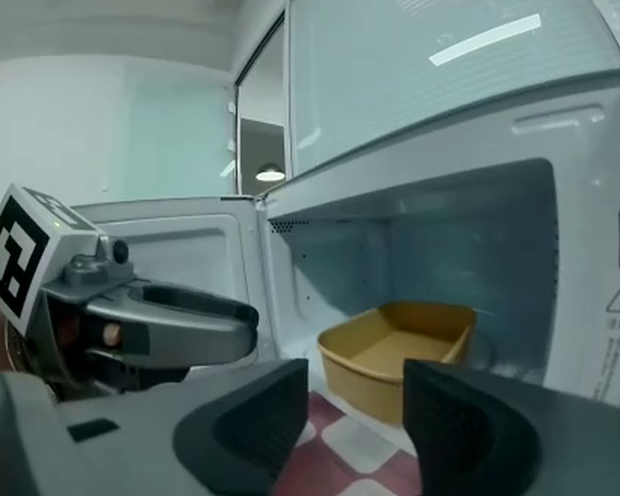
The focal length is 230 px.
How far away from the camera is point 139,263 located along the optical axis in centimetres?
23.6

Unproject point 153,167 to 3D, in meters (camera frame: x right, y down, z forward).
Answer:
(-1.078, -0.539, 1.413)

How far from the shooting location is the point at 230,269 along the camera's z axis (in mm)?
279

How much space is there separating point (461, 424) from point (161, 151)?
1.904 meters

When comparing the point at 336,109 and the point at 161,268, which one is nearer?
the point at 161,268

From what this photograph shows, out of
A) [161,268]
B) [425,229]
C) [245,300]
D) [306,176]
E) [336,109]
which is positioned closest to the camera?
[306,176]

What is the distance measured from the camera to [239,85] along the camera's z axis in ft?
5.603

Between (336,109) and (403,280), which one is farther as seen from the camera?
(336,109)

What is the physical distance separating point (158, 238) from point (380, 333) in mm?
279

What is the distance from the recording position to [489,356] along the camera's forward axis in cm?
19.1

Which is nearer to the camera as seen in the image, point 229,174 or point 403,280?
point 403,280

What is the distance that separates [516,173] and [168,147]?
188.9 cm

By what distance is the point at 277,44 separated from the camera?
123.9 cm

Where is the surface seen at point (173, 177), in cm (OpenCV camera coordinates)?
(-95.7, -47.8, 148.5)

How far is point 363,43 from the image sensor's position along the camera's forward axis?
0.584m

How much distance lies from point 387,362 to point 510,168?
0.205 metres

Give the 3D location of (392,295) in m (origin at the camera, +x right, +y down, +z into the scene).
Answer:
(0.164, 0.097, 0.435)

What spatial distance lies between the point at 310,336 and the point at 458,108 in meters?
0.318

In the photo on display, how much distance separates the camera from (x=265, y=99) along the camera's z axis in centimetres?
170.4

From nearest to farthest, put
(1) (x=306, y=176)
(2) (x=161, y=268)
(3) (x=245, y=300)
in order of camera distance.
(1) (x=306, y=176) → (2) (x=161, y=268) → (3) (x=245, y=300)

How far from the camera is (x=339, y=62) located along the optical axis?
2.245 feet

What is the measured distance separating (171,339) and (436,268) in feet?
1.301

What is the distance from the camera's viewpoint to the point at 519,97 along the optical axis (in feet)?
0.210
